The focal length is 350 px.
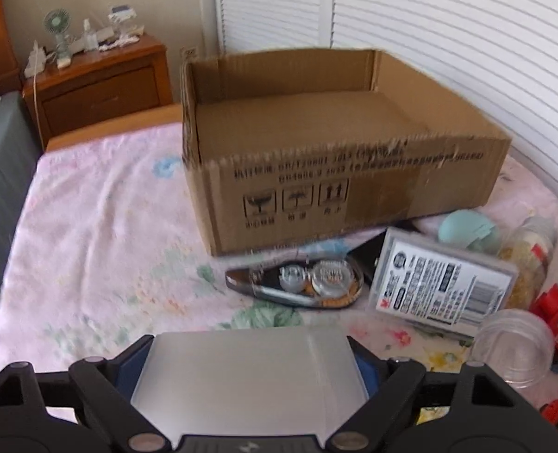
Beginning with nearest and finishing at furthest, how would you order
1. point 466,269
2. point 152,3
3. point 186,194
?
point 466,269, point 186,194, point 152,3

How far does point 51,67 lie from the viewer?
2.863ft

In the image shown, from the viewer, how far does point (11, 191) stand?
0.56 m

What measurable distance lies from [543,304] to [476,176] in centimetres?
11.6

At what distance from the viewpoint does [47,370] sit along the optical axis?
0.17 metres

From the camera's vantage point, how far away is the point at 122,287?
225mm

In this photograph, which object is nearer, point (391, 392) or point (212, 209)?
point (391, 392)

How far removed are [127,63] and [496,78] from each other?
0.96m

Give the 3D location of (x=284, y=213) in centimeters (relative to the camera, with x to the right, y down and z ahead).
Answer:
(0.3, -0.9, 22.3)

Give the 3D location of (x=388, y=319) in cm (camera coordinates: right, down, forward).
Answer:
(7.3, 5.9, 21.4)

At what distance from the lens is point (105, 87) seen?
0.91 meters

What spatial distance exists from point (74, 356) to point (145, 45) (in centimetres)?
106.1

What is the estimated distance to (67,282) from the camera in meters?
0.23

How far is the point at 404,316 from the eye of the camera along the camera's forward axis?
0.687 ft

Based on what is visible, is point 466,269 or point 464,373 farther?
point 466,269

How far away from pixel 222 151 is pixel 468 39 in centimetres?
47.9

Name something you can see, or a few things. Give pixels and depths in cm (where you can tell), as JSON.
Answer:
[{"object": "pink floral sheet", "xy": [105, 226], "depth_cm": 26.9}, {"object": "wooden nightstand", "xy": [99, 83], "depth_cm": 89.0}, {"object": "white case", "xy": [248, 383]}]

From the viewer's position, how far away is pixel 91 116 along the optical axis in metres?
0.94
